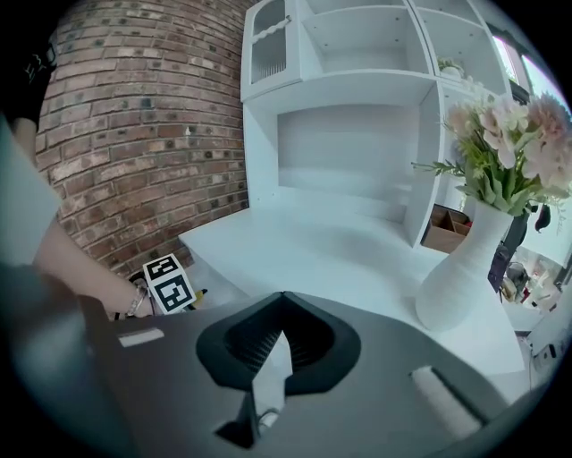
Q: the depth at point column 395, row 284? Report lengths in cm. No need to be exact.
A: 22 cm
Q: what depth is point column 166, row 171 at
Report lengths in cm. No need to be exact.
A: 41 cm
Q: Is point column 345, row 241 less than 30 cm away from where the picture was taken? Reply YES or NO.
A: NO
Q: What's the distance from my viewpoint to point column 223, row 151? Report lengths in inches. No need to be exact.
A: 23 in
